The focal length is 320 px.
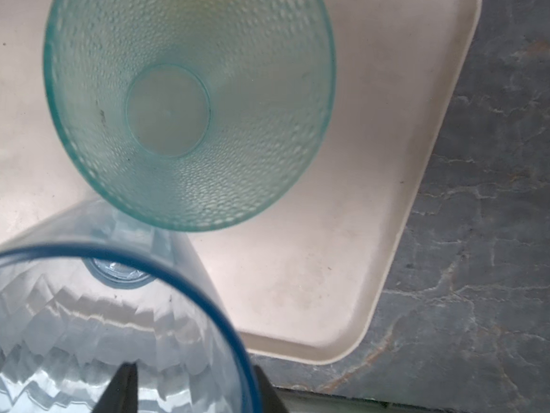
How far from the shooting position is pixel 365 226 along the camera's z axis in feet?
0.831

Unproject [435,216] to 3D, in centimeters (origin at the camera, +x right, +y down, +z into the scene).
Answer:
(11.4, 0.7, 28.1)

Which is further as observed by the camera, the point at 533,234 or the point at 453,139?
the point at 533,234

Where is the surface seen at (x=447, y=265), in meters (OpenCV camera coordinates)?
(0.128, 0.043, 0.294)

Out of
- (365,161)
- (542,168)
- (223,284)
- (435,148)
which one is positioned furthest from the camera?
(542,168)

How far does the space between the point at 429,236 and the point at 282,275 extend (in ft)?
0.398

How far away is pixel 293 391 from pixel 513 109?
0.846 feet

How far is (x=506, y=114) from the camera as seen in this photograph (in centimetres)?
28.7

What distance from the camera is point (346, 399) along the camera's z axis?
0.283 metres

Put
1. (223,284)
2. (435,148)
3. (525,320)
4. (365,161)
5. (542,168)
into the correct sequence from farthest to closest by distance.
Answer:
(525,320) > (542,168) > (435,148) > (365,161) > (223,284)

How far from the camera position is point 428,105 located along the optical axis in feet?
0.826

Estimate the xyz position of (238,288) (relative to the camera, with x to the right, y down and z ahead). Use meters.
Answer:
(-0.027, 0.053, 0.224)

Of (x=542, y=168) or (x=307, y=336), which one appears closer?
(x=307, y=336)

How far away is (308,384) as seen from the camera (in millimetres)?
266

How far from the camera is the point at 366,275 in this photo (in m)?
0.260

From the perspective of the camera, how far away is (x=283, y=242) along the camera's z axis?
231mm

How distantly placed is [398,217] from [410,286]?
0.199 feet

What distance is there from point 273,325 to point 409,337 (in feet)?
0.390

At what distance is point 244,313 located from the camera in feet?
0.751

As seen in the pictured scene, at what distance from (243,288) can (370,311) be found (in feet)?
0.308

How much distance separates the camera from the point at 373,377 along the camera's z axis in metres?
0.289

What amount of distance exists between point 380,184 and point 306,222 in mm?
59

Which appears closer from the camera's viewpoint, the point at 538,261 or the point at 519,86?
the point at 519,86
